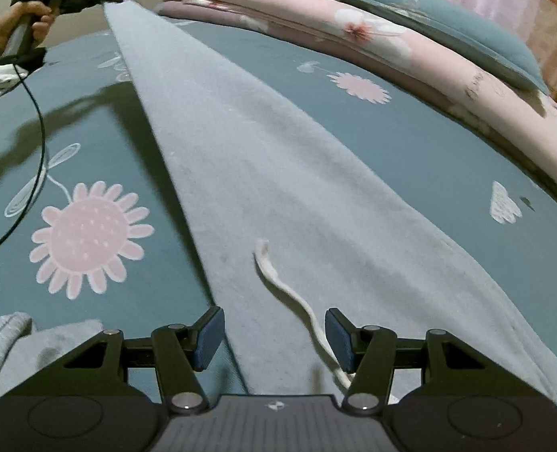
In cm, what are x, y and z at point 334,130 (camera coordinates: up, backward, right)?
(14.7, -43.5, 8.5)

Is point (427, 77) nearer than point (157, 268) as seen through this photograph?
No

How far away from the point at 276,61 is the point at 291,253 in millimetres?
602

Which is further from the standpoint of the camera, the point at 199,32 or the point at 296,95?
the point at 199,32

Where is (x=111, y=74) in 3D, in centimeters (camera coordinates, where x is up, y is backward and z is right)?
(33.2, -50.8, -35.6)

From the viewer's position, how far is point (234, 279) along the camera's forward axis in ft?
0.623

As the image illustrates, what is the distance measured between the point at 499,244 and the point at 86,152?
572mm

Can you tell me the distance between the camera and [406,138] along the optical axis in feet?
1.543

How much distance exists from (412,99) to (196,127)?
24.10 inches

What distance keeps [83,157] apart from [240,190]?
0.259 m

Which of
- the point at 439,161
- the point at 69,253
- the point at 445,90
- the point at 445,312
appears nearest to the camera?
the point at 445,312

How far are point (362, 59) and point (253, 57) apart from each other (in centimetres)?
29.4

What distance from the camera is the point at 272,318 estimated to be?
0.178 m

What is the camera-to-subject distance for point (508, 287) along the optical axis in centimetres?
28.2

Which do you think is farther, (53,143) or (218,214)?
(53,143)

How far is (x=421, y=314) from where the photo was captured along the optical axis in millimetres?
197

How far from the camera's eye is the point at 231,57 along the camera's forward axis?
2.036 feet

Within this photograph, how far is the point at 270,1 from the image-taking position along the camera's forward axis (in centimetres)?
75.1

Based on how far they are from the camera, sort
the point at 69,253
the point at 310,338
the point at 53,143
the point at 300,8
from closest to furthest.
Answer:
1. the point at 310,338
2. the point at 69,253
3. the point at 53,143
4. the point at 300,8

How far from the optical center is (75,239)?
0.794ft

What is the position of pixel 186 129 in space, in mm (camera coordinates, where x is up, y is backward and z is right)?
(79, -224, -74)

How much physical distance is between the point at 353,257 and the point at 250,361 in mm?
101

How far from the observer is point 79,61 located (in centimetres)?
58.6
